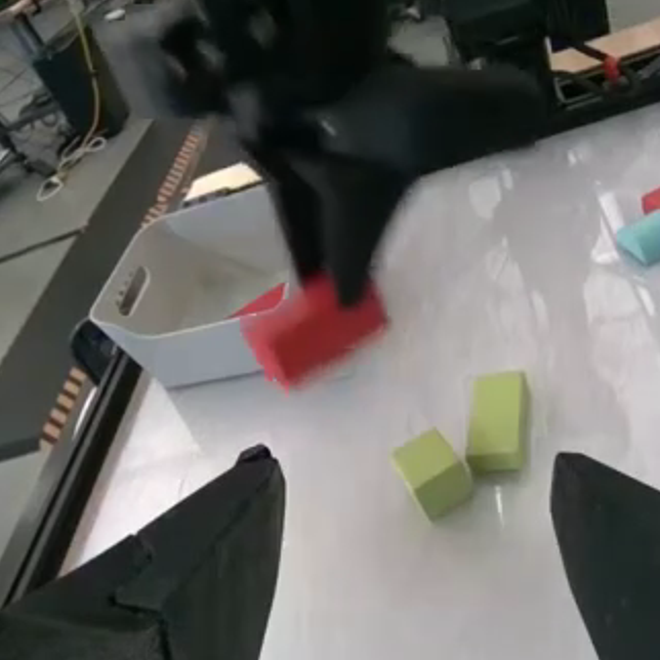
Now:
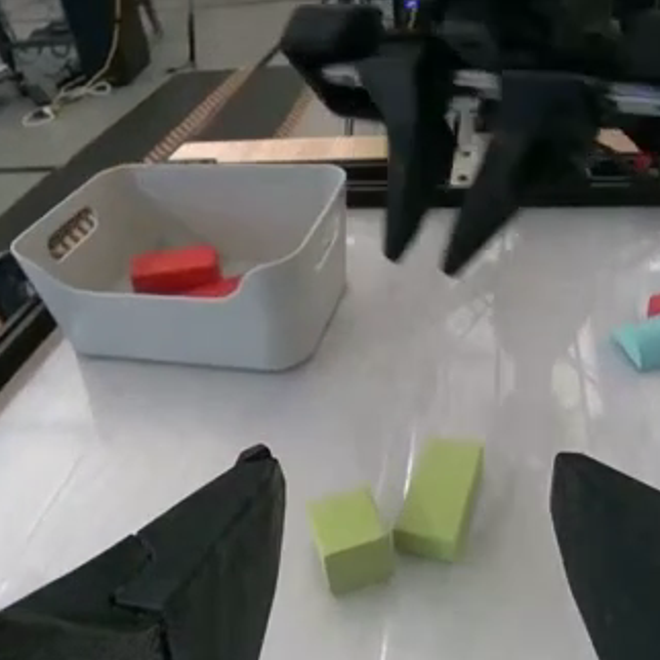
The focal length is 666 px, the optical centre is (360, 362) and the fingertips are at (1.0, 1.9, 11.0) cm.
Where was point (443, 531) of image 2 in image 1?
[506, 448]
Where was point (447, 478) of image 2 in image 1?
[499, 406]
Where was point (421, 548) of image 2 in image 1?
[491, 464]
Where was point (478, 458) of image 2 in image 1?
[522, 383]
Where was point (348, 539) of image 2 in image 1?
[428, 472]
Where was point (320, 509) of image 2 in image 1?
[402, 454]
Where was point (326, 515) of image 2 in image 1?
[408, 458]
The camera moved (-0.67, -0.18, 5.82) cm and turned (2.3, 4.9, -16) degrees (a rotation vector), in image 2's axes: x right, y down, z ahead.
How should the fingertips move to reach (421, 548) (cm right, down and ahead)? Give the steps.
In image 1: (491, 464)
Lens distortion: small
Corrected for the turn = (491, 464) rotated by (-2.3, -4.9, 16) degrees = (398, 514)
Disparity in y = 514 − 548 = -34 px
Pixels from centre = 514 − 362 = 152 px
Depth = (focal length × move down − pixels from centre × move ahead) ÷ disparity = (666 × (-0.18) − 152 × 5.82) ÷ (-34) = (-119.88 − 884.64) ÷ (-34) = -1004.52 ÷ (-34) = 29.5 cm
Right of the camera = (x − centre x) × depth ÷ focal length = (421 − 360) × 29.5 ÷ 666 = 2.7 cm
Down from the camera = (y − centre y) × depth ÷ focal length = (548 − 362) × 29.5 ÷ 666 = 8.2 cm
From the fingertips = (right, down, depth) − fingertips = (2.7, 8.2, 29.5) − (1.0, 1.9, 11.0) = (1.7, 6.3, 18.5) cm
Would closing now pinch that exact spot? no
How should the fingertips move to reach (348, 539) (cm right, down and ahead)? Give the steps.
In image 1: (428, 472)
Lens distortion: small
Corrected for the turn = (428, 472) rotated by (-2.3, -4.9, 16) degrees = (335, 506)
Disparity in y = 506 − 539 = -33 px
Pixels from centre = 506 − 362 = 144 px
Depth = (focal length × move down − pixels from centre × move ahead) ÷ disparity = (666 × (-0.18) − 144 × 5.82) ÷ (-33) = (-119.88 − 838.08) ÷ (-33) = -957.96 ÷ (-33) = 29.0 cm
Right of the camera = (x − centre x) × depth ÷ focal length = (348 − 360) × 29.0 ÷ 666 = -0.5 cm
Down from the camera = (y − centre y) × depth ÷ focal length = (539 − 362) × 29.0 ÷ 666 = 7.7 cm
From the fingertips = (right, down, depth) − fingertips = (-0.5, 7.7, 29.0) − (1.0, 1.9, 11.0) = (-1.5, 5.8, 18.0) cm
Would closing now pinch that exact spot? no
